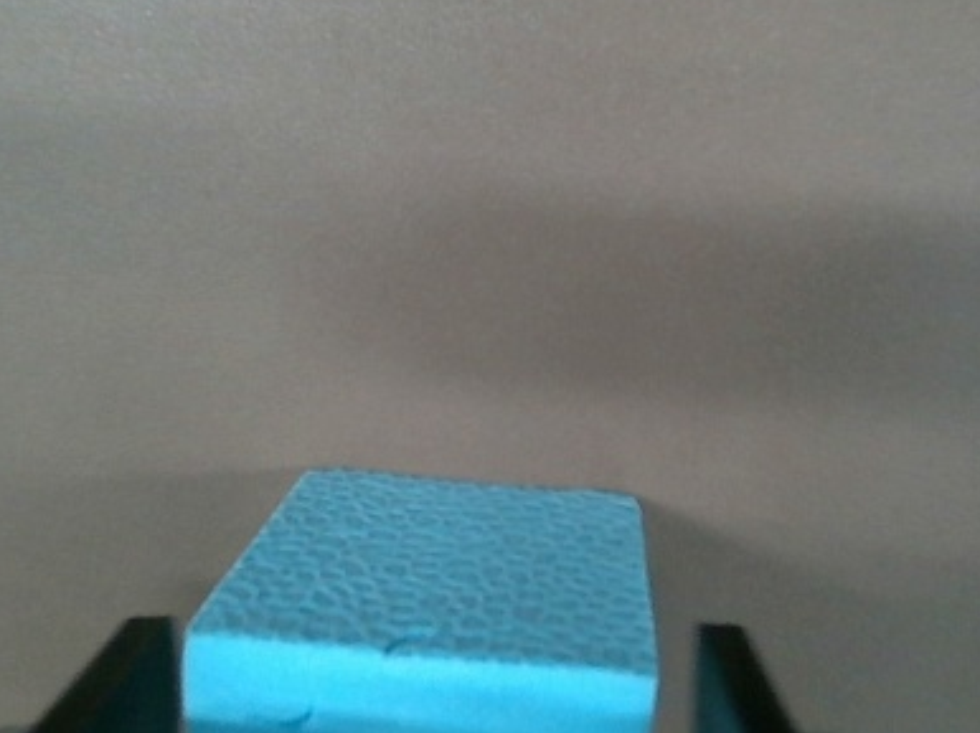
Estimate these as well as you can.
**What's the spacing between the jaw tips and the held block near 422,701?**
approx. 4.6 cm

